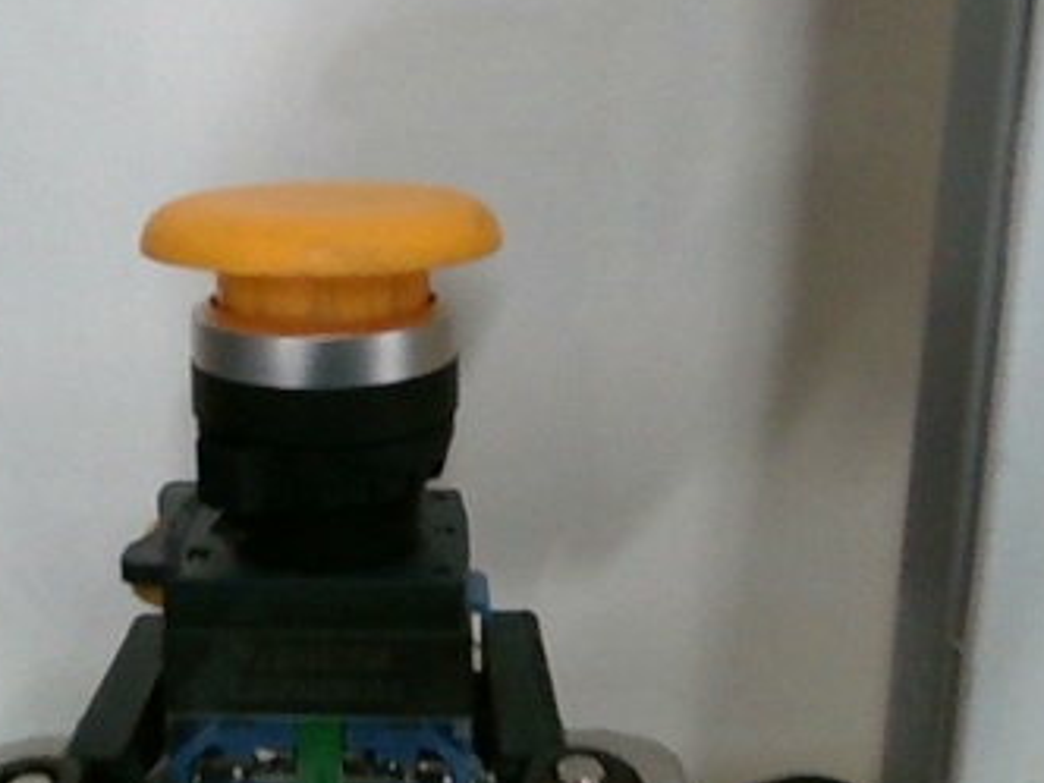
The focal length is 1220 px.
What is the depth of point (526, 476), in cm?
18.8
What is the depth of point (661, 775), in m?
0.18
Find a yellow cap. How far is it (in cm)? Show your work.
Pixel: (312, 259)
Edge pixels: (155, 257), (473, 257)
Apparent size = 473 - 155 = 318 px
Actual size ≈ 3.4 cm
Distance = focal length × actual size / apparent size = 1220 × 3.4 / 318 = 13.0 cm
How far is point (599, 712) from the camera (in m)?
0.20
